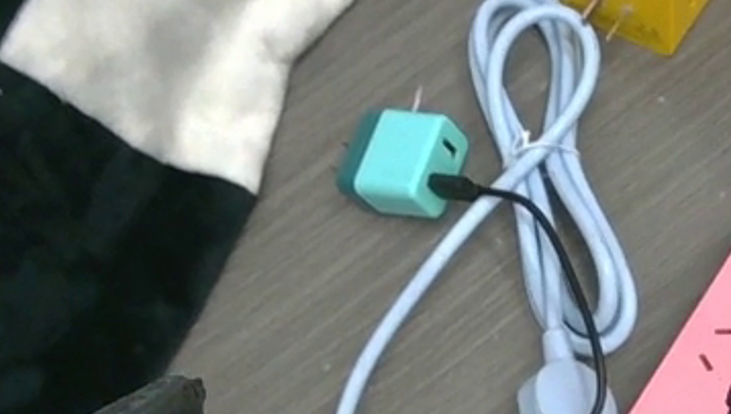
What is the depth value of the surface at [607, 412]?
12.3 in.
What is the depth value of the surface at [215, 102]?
16.6 in.
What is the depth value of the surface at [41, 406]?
15.4 in.
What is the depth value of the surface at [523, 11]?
16.2 in.
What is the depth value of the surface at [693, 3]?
14.8 in.
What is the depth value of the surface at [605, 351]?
13.0 in.
